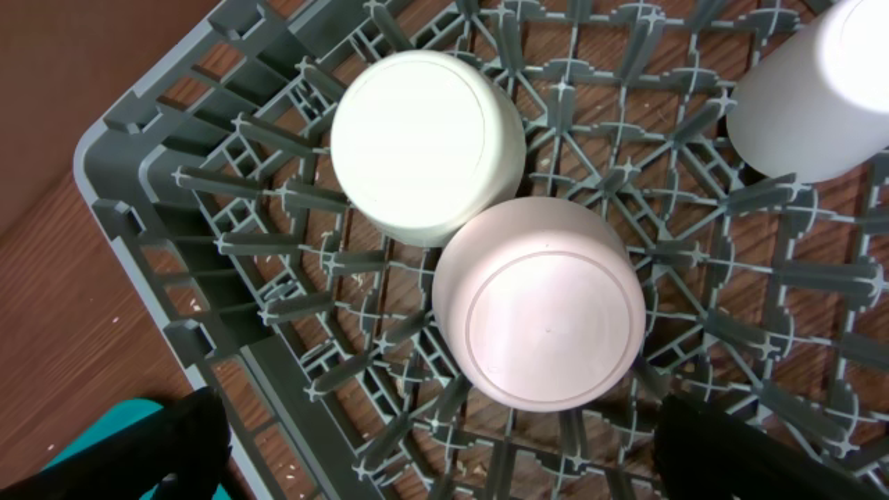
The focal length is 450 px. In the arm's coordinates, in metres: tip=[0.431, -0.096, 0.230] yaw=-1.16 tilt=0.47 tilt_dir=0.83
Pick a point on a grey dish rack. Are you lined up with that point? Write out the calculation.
Grey dish rack: at (260, 265)
Spot straight below the gripper: (494, 320)
Error right in the image ≈ -0.201 m
Error up in the image ≈ 0.019 m
Image right, in the arm's axes = (cos(yaw), sin(yaw)) = (cos(-1.16), sin(-1.16)) = (0.399, -0.917)
Image up, in the arm's axes = (-sin(yaw), cos(yaw)) = (0.917, 0.399)
Move = error right * image right + error up * image up = -0.201 * (0.399, -0.917) + 0.019 * (0.917, 0.399) = (-0.063, 0.192) m
Goal = tip + move = (0.431, -0.096) + (-0.063, 0.192) = (0.368, 0.096) m
Distance to move = sqrt((-0.063)^2 + 0.192^2) = 0.202 m
Lined up (within 0.02 m)? 0.202 >= 0.02, so no
